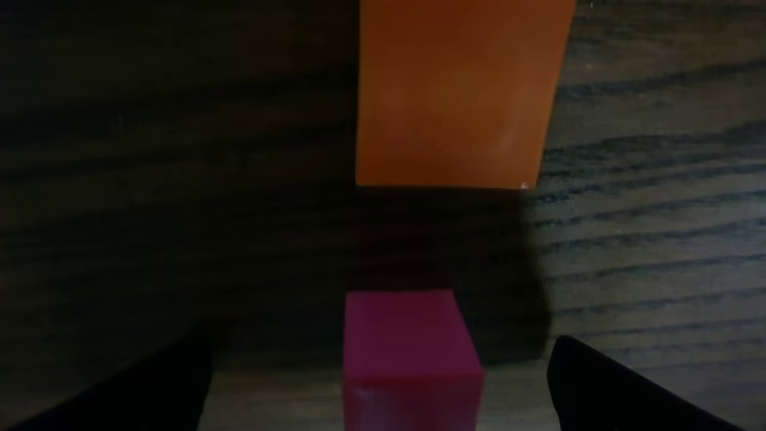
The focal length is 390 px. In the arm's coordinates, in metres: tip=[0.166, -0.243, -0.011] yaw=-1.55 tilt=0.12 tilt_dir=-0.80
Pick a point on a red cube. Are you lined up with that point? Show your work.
Red cube: at (413, 372)
Where the gripper would land: (375, 351)
Gap right in the picture ≈ 0.004 m
Gap up in the picture ≈ 0.019 m (measured parallel to the ground, though from here the point appears below the landing spot)
Picture right, in the arm's axes = (cos(yaw), sin(yaw)) = (cos(-1.55), sin(-1.55)) = (0.021, -1.000)
Picture up, in the arm's axes = (-sin(yaw), cos(yaw)) = (1.000, 0.021)
Move = gap right * picture right + gap up * picture up = 0.004 * (0.021, -1.000) + 0.019 * (1.000, 0.021) = (0.019, -0.004) m
Goal = tip + move = (0.166, -0.243) + (0.019, -0.004) = (0.185, -0.247) m
Length of the move = sqrt(0.019^2 + (-0.004)^2) = 0.019 m
Lined up (within 0.02 m)? 0.019 < 0.02, so yes
